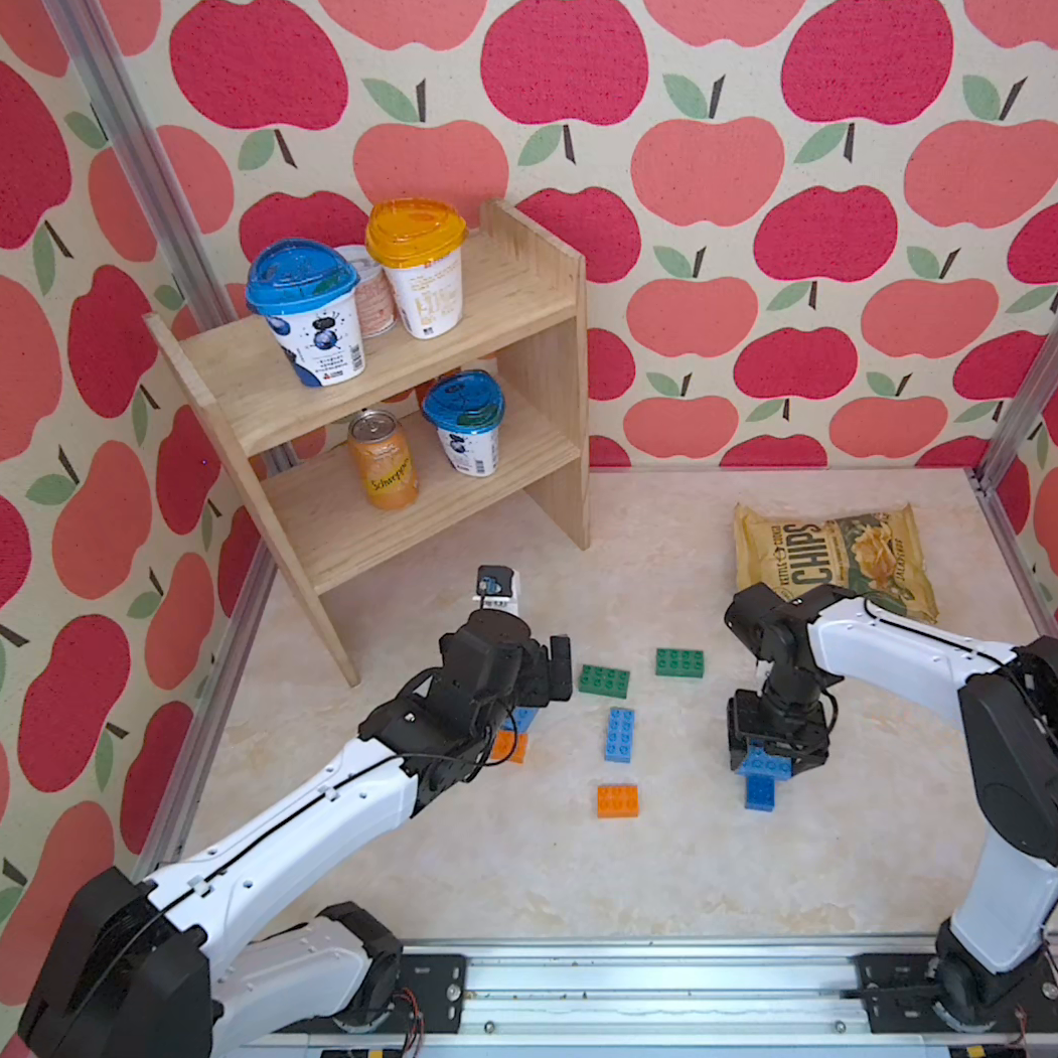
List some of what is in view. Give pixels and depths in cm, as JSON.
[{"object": "orange square lego brick", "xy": [613, 800], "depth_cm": 87.1}, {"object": "orange lid yogurt cup", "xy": [429, 300], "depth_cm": 72.2}, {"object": "orange soda can", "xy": [382, 454], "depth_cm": 81.8}, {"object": "aluminium front rail", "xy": [578, 1021], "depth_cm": 74.9}, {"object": "pink yogurt cup behind", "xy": [382, 320], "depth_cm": 76.0}, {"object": "wooden two-tier shelf", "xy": [525, 333], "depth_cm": 78.5}]
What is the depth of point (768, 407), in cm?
118.9
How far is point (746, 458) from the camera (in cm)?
125.4
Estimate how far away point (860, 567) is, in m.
1.018
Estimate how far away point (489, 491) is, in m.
0.924
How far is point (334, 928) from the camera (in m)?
0.650
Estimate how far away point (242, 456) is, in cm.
66.4
